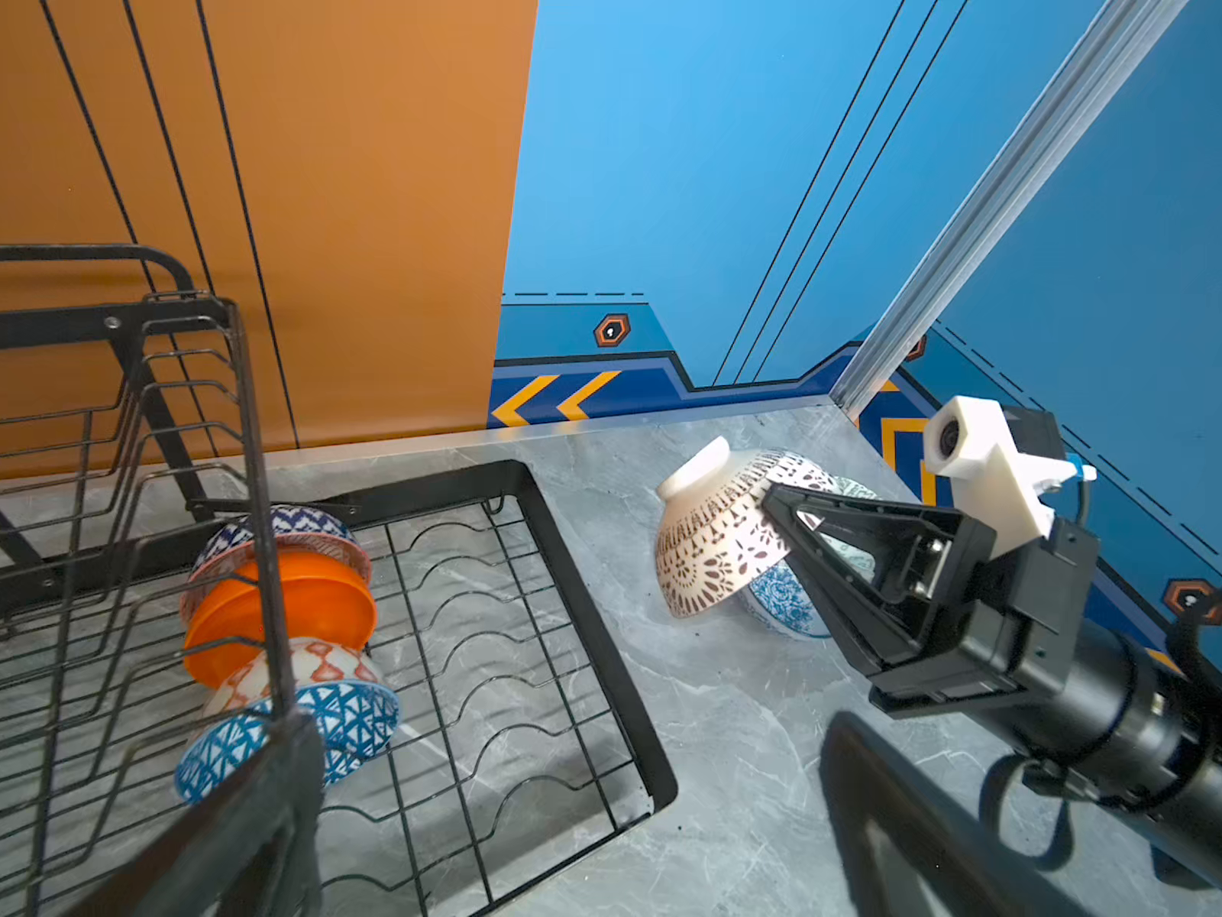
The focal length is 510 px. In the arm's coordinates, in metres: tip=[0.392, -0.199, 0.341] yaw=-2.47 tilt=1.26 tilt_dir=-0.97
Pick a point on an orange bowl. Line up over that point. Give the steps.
Orange bowl: at (327, 594)
Going straight down, the gripper lands: below the image
Error right in the image ≈ -0.112 m
Error up in the image ≈ 0.152 m
Image right, in the arm's axes = (cos(yaw), sin(yaw)) = (cos(-2.47), sin(-2.47)) = (-0.783, -0.622)
Image up, in the arm's axes = (-sin(yaw), cos(yaw)) = (0.622, -0.783)
Move = error right × image right + error up × image up = -0.112 × (-0.783, -0.622) + 0.152 × (0.622, -0.783) = (0.182, -0.049) m
Target = tip + move = (0.392, -0.199) + (0.182, -0.049) = (0.574, -0.248) m
Distance to move = √(0.182² + (-0.049)²) = 0.188 m
Already lined up (within 0.02 m)? 0.188 ≥ 0.02, so no
